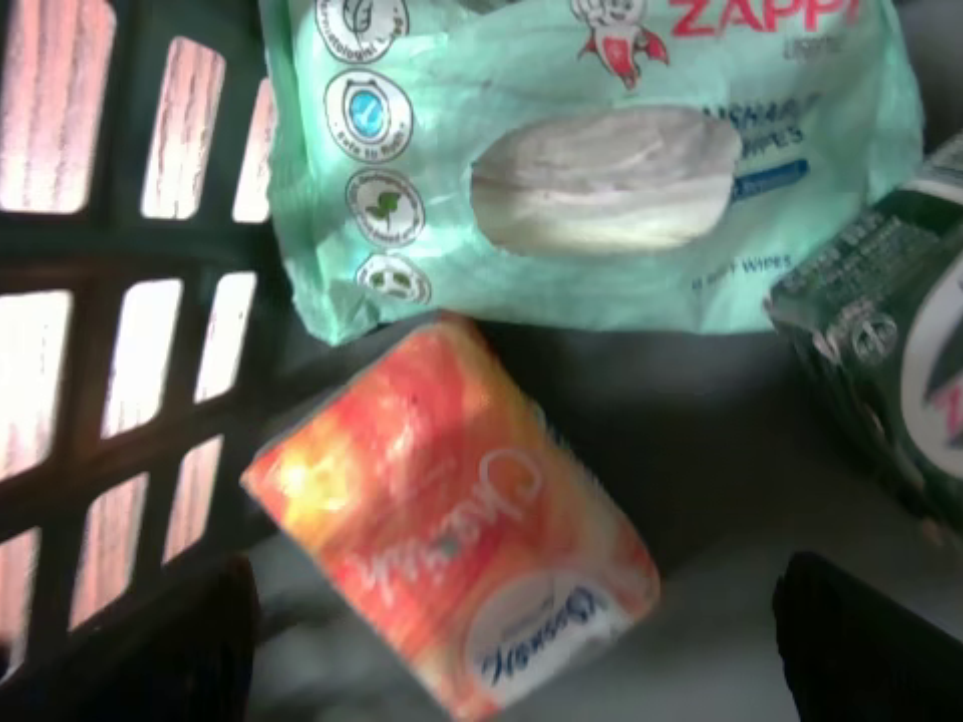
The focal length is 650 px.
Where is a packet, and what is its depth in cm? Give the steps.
Pixel: (468, 538)
Opposite edges: (345, 392), (567, 664)
Size in the image = sqrt((567 - 345)**2 + (664 - 392)**2) = 351 px
Physical size ~ 7.2 cm
Depth = focal length * physical size / size in the image = 650 * 7.2 / 351 = 13.3 cm
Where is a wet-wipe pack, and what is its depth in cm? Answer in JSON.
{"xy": [703, 121], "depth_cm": 10.2}
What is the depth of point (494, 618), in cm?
13.0
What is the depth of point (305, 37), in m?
0.099
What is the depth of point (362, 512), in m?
0.126
